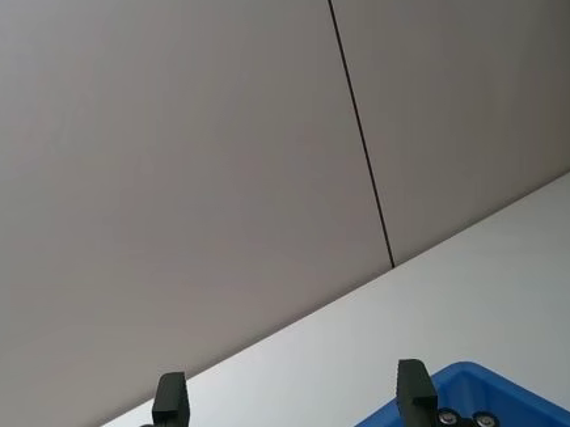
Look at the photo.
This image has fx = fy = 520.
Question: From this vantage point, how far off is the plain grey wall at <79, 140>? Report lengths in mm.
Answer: 459 mm.

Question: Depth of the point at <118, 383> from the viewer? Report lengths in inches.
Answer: 19.8 in.

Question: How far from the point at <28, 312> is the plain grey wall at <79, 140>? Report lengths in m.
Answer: 0.160 m.

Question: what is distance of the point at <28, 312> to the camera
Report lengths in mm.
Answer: 451 mm.

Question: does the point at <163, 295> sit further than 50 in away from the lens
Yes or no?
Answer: No.

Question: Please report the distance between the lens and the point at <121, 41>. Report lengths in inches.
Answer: 18.3 in.

